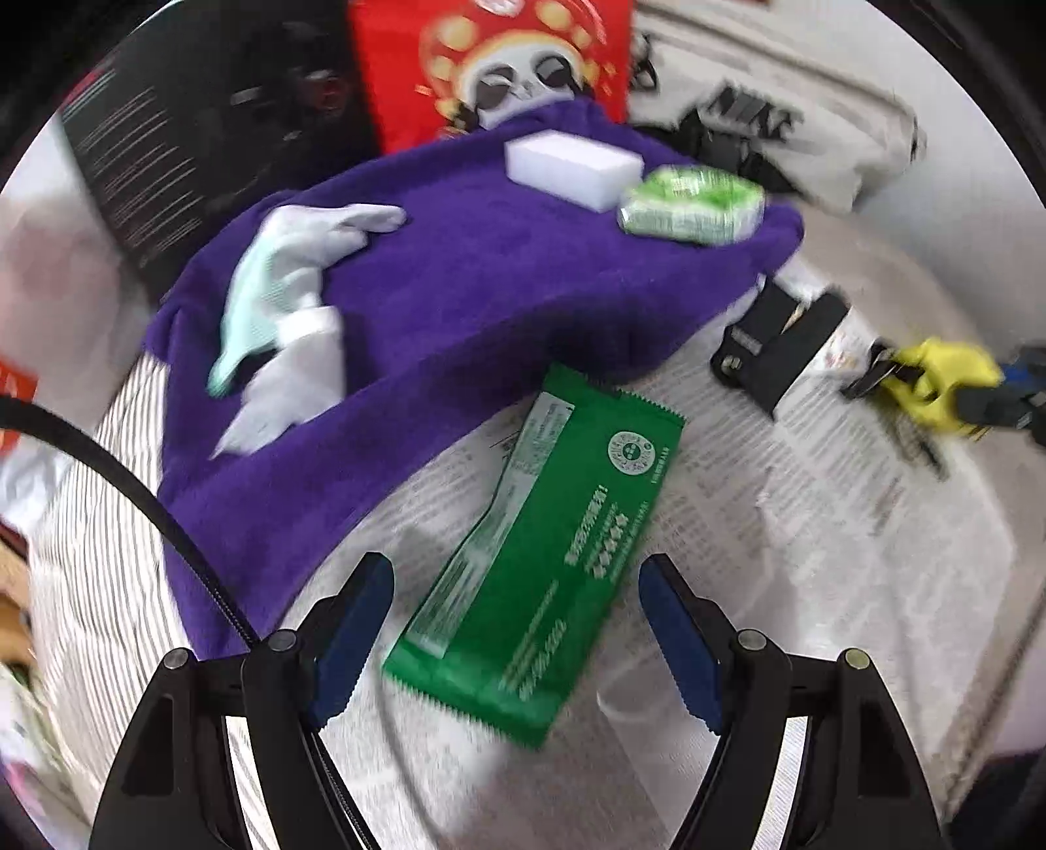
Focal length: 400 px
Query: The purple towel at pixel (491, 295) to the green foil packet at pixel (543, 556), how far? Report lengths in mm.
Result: 123 mm
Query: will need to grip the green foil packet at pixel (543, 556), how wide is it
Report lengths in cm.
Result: 5.0 cm
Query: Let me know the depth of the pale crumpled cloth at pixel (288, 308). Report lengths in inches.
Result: 6.3 in
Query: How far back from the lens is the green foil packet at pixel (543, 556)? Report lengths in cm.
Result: 12.5 cm
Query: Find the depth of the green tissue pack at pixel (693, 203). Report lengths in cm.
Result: 16.4 cm
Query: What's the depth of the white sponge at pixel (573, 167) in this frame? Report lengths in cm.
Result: 19.9 cm
